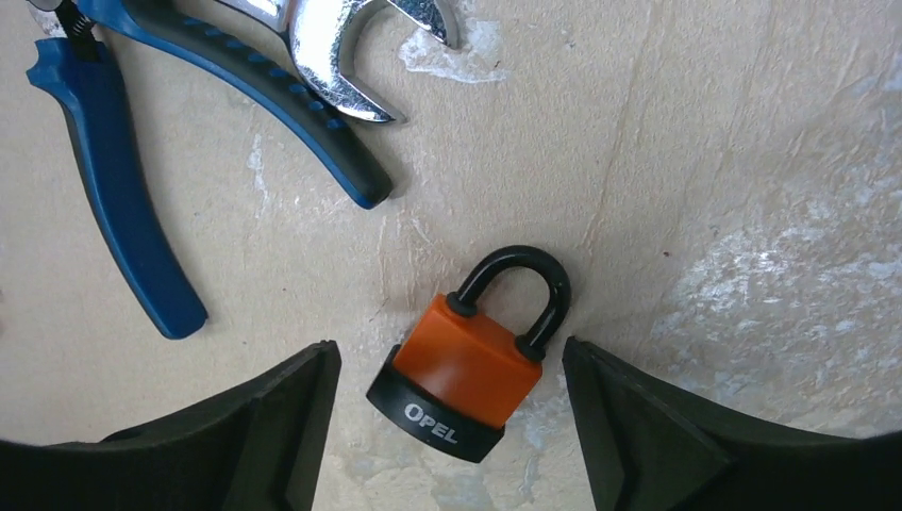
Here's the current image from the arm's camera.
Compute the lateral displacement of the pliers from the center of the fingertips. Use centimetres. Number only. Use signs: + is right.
-12

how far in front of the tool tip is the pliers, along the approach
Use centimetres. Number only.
6

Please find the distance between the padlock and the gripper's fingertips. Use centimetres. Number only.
1

